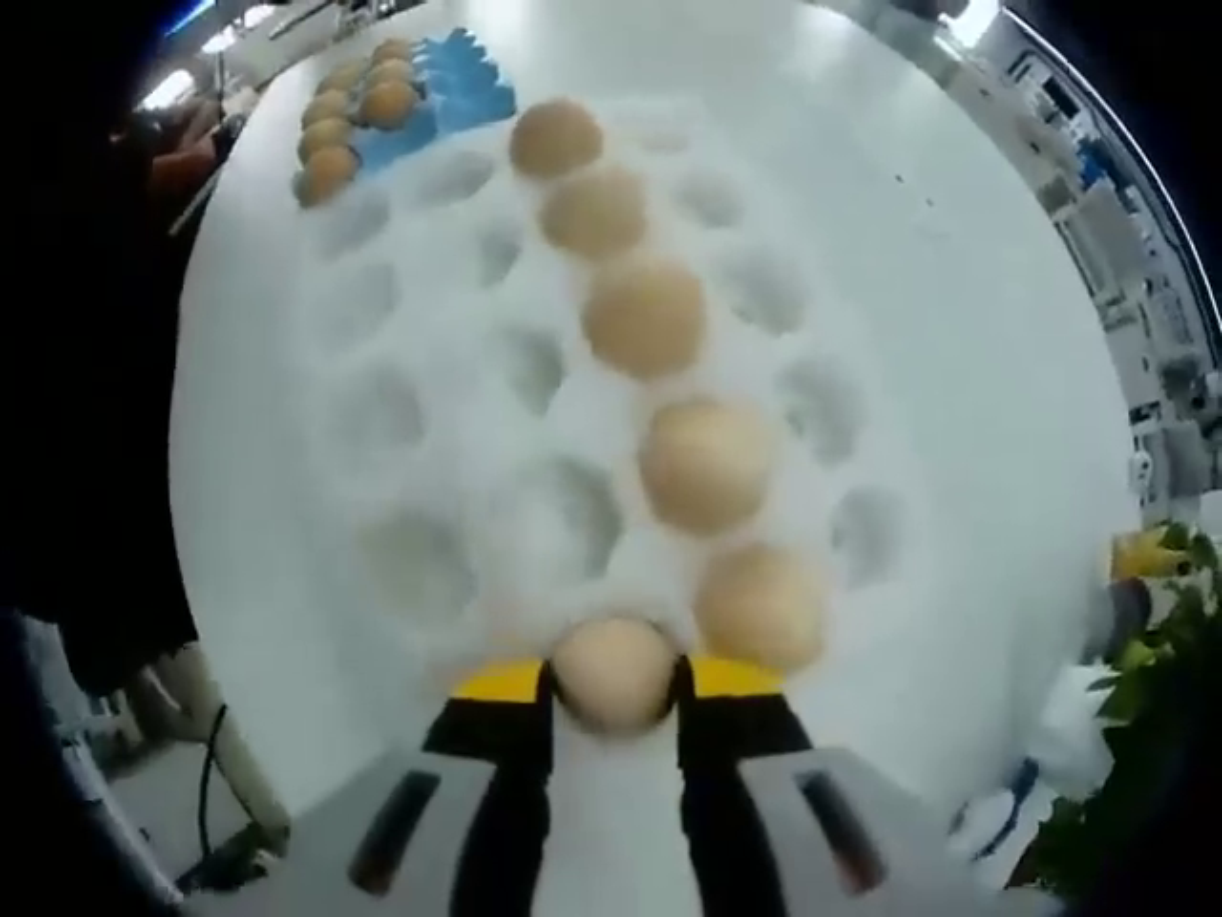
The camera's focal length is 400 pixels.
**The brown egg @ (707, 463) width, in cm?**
4cm.

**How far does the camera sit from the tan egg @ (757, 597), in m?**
0.11m.

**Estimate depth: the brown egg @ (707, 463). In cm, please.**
11cm.

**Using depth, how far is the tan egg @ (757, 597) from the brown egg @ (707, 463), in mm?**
44mm.

